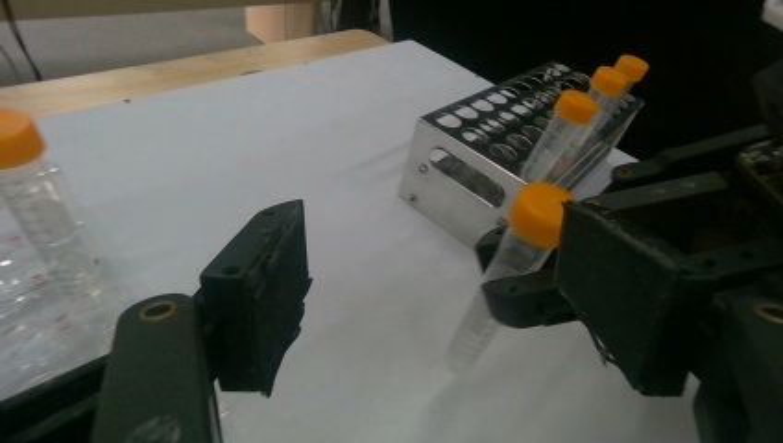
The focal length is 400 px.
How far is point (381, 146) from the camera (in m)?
0.382
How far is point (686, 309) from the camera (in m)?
0.065
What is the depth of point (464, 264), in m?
0.294
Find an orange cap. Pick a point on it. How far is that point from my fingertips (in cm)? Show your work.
Where the fingertips would meet: pixel (426, 228), depth ≈ 11.2 cm
Orange cap: pixel (536, 207), depth ≈ 12.6 cm
Ahead = object depth - fingertip depth = 12.6 - 11.2 = 1.4 cm
Right of the fingertips ≈ 3.6 cm
Down from the fingertips ≈ -0.6 cm
Distance = √(ahead² + right² + down²) = √(1.4² + 3.6² + (-0.6)²) = 3.9 cm
